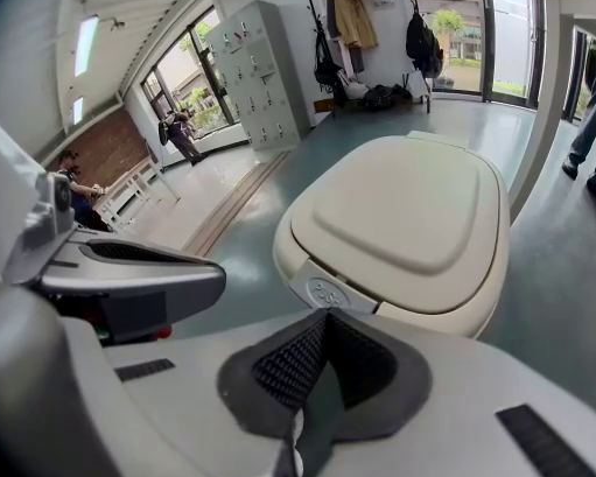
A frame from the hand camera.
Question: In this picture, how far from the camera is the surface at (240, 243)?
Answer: It's roughly 82.2 cm from the lens.

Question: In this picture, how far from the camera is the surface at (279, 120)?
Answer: It's roughly 197.6 cm from the lens.

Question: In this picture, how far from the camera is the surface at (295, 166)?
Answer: It's roughly 112.6 cm from the lens.

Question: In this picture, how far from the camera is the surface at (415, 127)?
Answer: It's roughly 101.2 cm from the lens.

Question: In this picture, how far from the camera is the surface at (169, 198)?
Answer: It's roughly 265.8 cm from the lens.

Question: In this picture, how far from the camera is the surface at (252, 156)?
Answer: It's roughly 247.6 cm from the lens.

